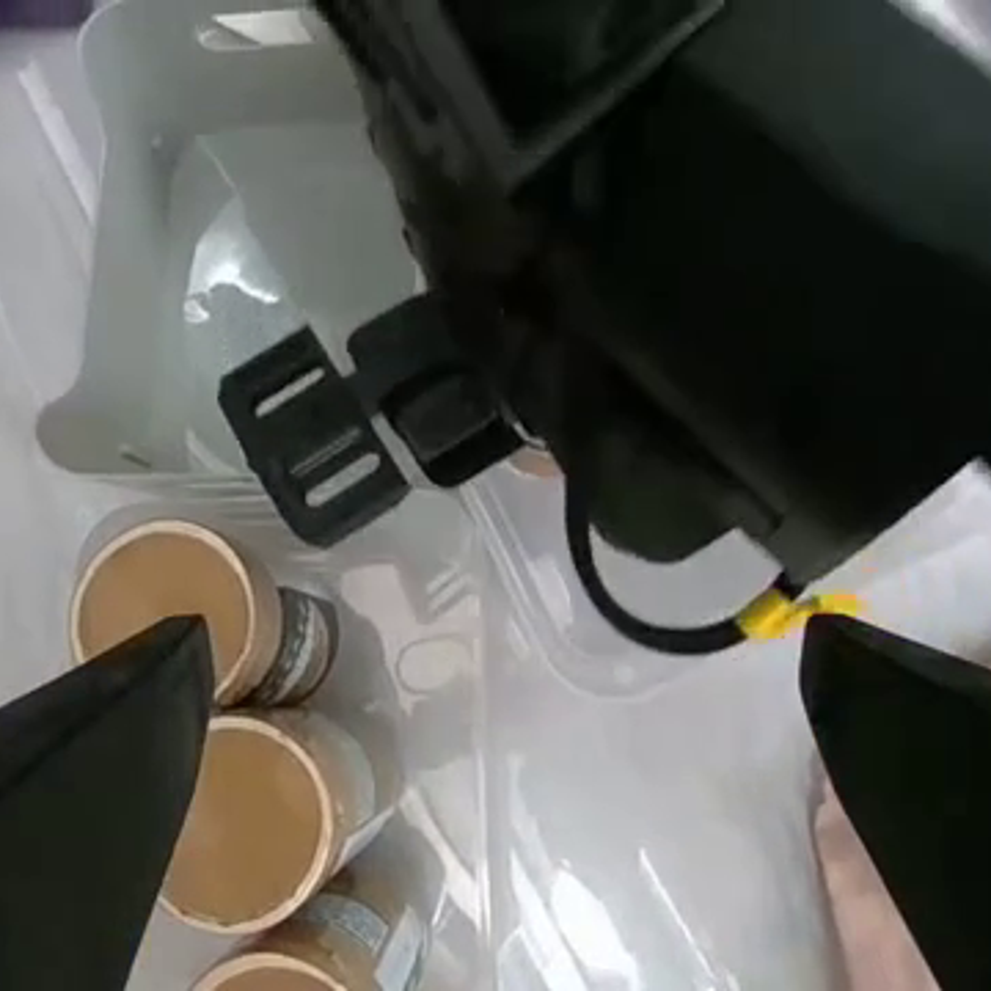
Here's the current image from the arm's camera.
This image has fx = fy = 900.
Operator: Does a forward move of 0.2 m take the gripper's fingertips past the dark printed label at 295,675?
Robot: Yes.
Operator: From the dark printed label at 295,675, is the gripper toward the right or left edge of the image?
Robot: right
